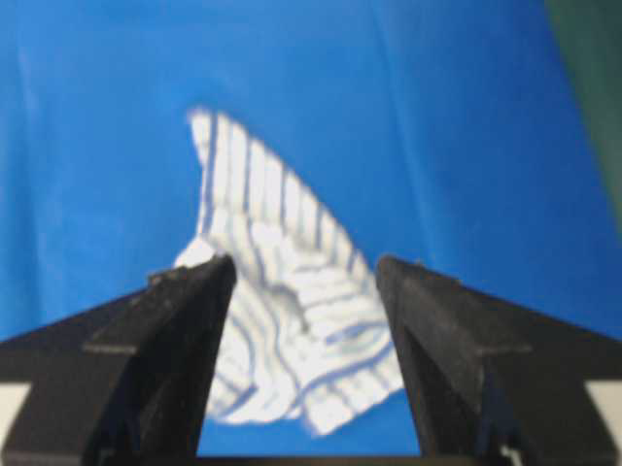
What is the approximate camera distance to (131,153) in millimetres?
450

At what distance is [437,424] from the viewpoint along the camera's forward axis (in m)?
0.124

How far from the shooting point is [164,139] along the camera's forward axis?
44.9cm

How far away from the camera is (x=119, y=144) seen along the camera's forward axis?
451 mm

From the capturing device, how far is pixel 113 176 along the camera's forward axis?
44.9cm

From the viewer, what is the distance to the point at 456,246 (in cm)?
43.7

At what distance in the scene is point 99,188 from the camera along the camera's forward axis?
448mm

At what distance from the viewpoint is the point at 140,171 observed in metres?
0.448
